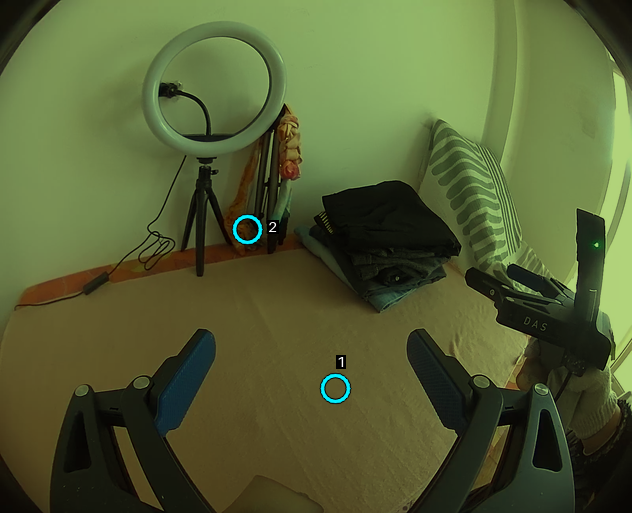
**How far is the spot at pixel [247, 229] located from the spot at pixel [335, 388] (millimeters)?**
348mm

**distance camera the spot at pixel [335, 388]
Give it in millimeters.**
280mm

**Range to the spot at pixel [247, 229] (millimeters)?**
486mm

